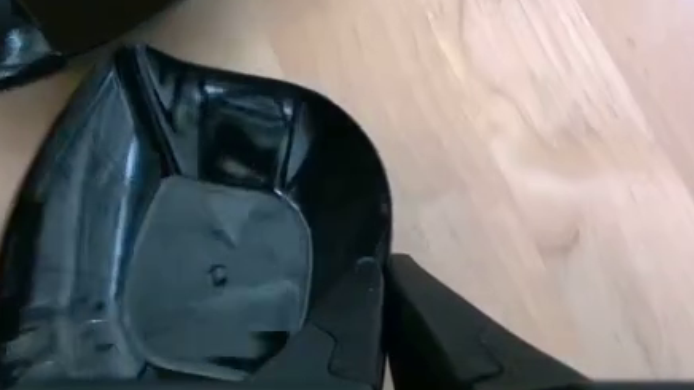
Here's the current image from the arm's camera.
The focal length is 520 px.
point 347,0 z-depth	15.5 cm.
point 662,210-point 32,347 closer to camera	Point 32,347.
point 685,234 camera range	13.7 cm.
